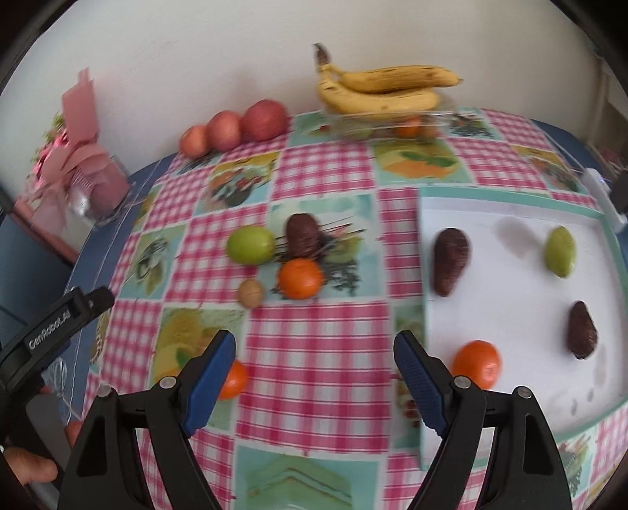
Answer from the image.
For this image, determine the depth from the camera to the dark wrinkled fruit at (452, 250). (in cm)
16.2 cm.
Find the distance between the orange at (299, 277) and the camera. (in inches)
7.4 in.
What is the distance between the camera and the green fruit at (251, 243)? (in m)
0.213 m.
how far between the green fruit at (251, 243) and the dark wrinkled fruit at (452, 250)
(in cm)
17.0 cm.
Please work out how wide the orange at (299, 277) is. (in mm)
37 mm.
